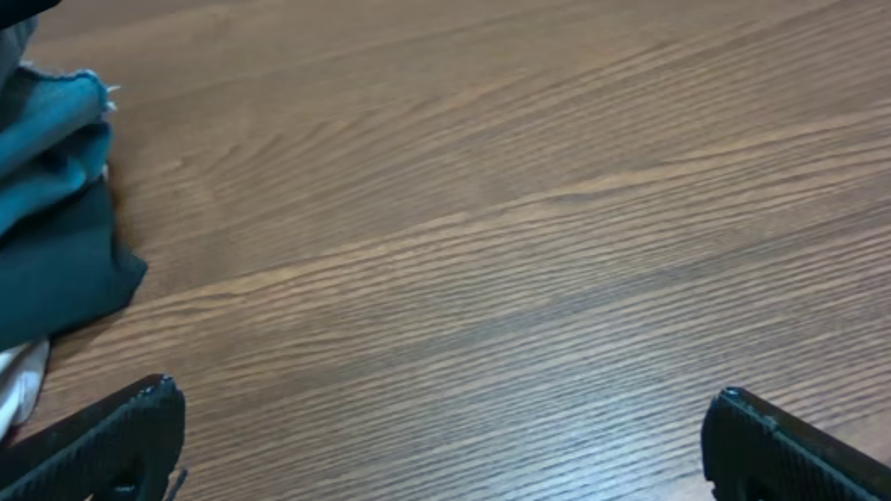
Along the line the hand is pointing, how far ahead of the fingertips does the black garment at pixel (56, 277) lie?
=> 0.149 m
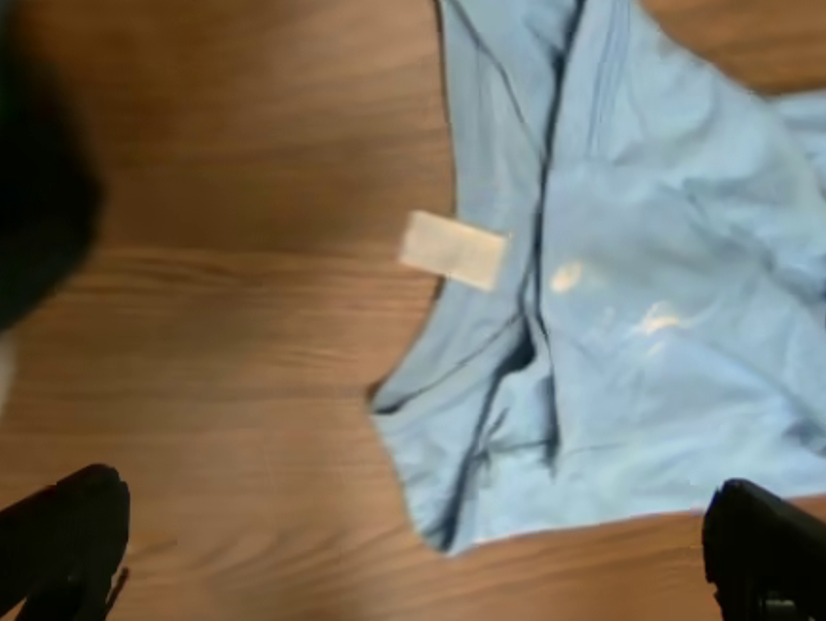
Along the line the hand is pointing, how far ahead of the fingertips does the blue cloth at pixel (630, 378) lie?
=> 0.203 m
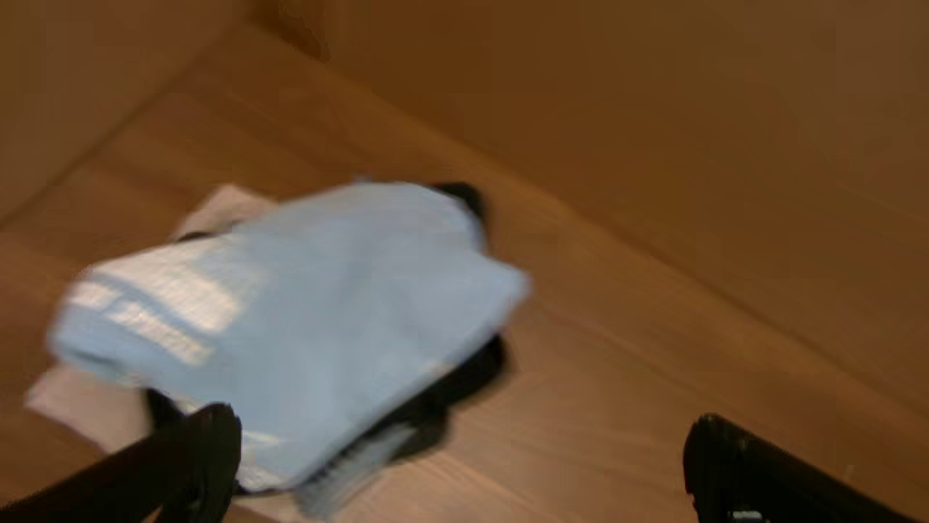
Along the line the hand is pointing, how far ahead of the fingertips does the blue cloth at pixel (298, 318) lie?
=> 0.179 m
